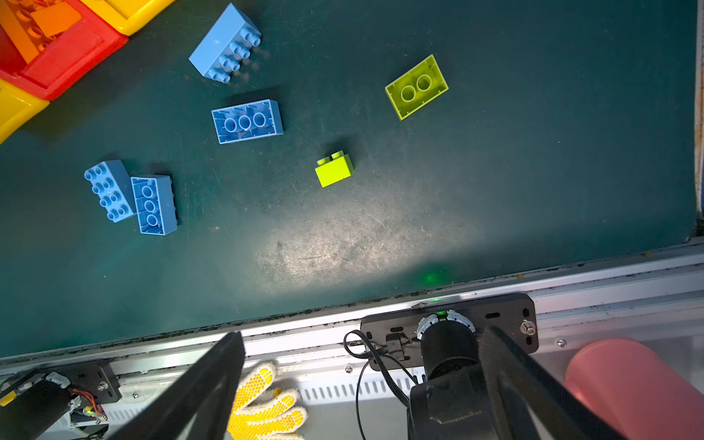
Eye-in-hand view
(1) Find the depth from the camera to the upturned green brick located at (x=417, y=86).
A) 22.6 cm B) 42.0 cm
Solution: A)
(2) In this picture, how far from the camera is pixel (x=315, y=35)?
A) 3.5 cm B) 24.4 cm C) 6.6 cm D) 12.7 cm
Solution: B)
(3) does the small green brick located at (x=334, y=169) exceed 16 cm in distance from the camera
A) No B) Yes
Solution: B)
